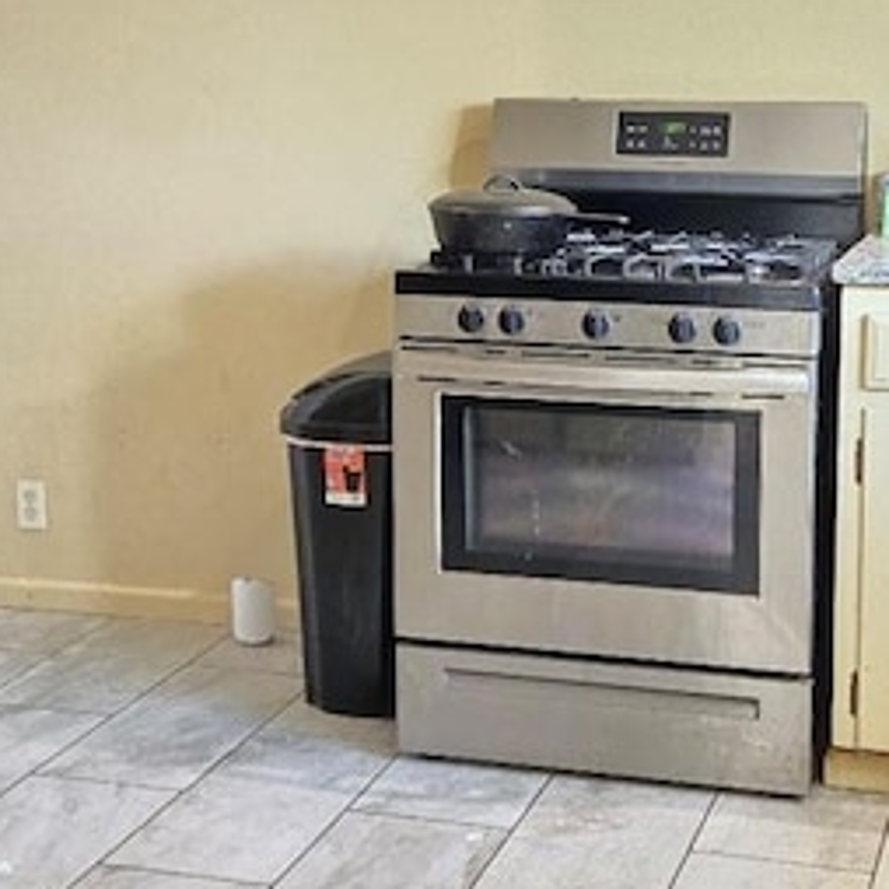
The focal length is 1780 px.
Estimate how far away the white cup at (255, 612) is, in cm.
385.5
